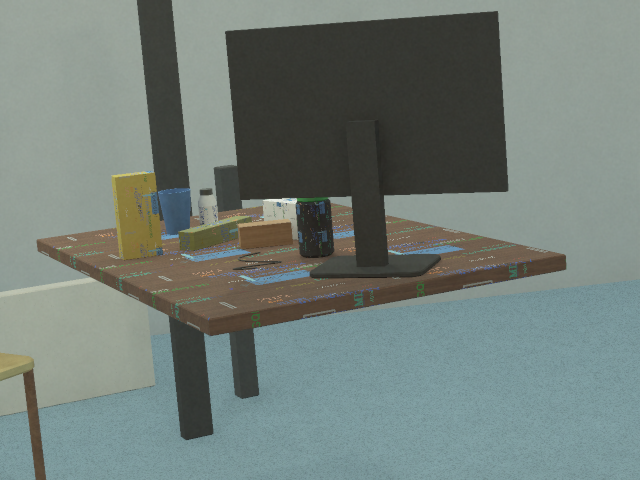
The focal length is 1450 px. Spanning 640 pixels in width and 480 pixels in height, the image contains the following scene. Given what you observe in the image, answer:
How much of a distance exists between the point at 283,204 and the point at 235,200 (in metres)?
1.747

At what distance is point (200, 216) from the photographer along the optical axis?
10.908 ft

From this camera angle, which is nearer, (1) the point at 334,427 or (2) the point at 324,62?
(2) the point at 324,62

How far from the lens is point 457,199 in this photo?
6115 mm

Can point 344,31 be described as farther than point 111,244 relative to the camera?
No

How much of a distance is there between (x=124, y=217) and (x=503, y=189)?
84.1 centimetres

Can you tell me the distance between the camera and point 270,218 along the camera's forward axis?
3.153m

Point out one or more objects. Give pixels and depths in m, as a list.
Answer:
- box (137, 215): 3.016 m
- block (265, 234): 3.035 m

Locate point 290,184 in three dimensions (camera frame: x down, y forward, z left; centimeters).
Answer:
(-10.5, 273.3, 5.6)

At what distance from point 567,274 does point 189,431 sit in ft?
7.571

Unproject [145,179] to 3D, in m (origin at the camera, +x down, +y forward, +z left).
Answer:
(-0.126, 3.012, 0.363)

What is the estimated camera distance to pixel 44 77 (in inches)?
226.91

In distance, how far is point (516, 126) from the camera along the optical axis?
6106 mm

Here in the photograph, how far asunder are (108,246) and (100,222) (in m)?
2.715

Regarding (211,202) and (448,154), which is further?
(211,202)

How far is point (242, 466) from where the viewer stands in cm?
424.0

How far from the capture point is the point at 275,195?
108.17 inches

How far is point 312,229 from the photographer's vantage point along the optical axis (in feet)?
9.365
